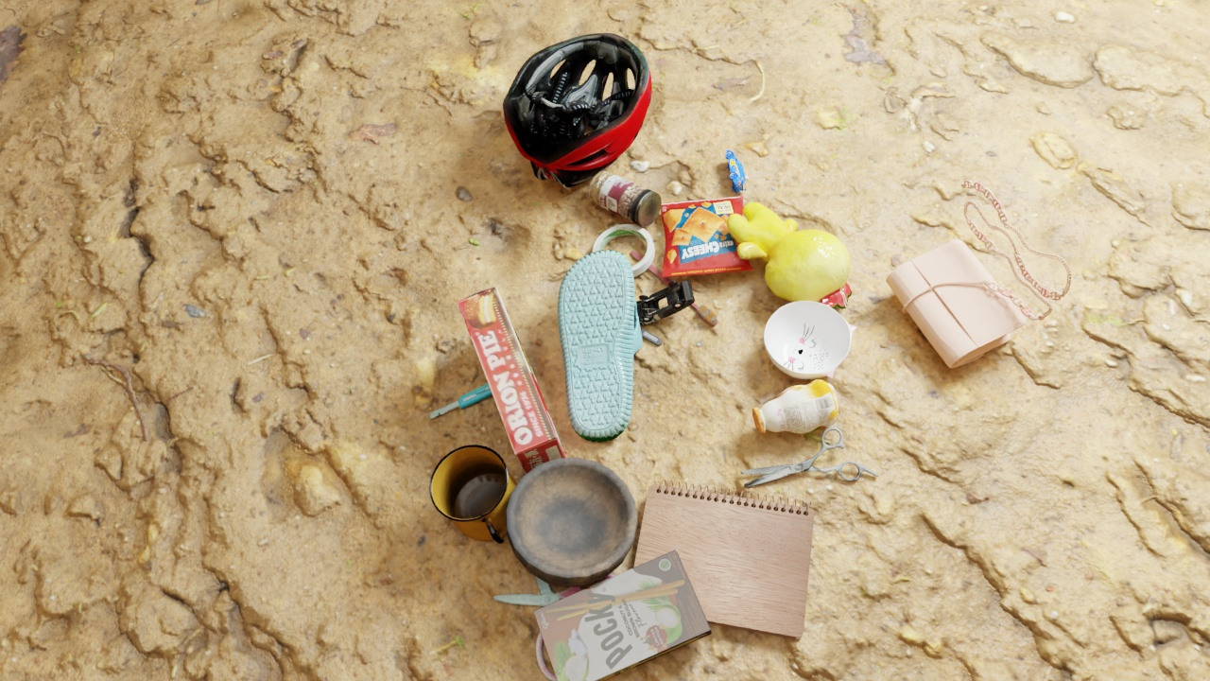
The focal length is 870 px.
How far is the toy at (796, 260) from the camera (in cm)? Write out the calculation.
Edge pixels: (726, 223), (849, 275)
Physical size: about 19.0 cm
Apparent size = sqrt((849 - 726)^2 + (275 - 223)^2) = 134 px
Depth = focal length * physical size / apparent size = 870 * 19.0 / 134 = 123.4 cm
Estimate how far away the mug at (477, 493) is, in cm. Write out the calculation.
Edge pixels: (471, 445), (472, 539)
Physical size: about 12.1 cm
Apparent size = sqrt((472 - 471)^2 + (539 - 445)^2) = 94 px
Depth = focal length * physical size / apparent size = 870 * 12.1 / 94 = 112.0 cm
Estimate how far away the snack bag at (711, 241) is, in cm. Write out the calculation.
Edge pixels: (662, 266), (751, 266)
Physical size: about 13.4 cm
Apparent size = 751 - 662 = 89 px
Depth = focal length * physical size / apparent size = 870 * 13.4 / 89 = 131.0 cm
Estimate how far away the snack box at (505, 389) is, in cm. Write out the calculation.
Edge pixels: (477, 292), (543, 462)
Physical size: about 24.5 cm
Apparent size = sqrt((543 - 477)^2 + (462 - 292)^2) = 182 px
Depth = focal length * physical size / apparent size = 870 * 24.5 / 182 = 117.1 cm
